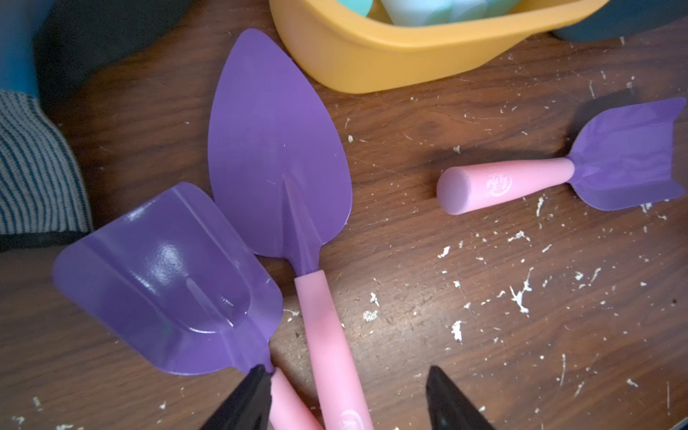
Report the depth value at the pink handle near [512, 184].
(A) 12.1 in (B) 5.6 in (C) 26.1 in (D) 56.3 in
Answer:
B
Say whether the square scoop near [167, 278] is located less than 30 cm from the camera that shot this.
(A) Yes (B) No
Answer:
A
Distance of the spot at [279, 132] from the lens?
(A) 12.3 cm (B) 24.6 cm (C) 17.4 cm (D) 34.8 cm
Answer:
A
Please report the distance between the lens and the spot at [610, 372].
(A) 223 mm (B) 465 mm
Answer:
A
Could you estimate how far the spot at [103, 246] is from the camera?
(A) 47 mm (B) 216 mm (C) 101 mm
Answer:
C
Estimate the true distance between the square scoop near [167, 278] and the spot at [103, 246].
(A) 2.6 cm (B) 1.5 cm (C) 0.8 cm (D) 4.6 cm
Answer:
A
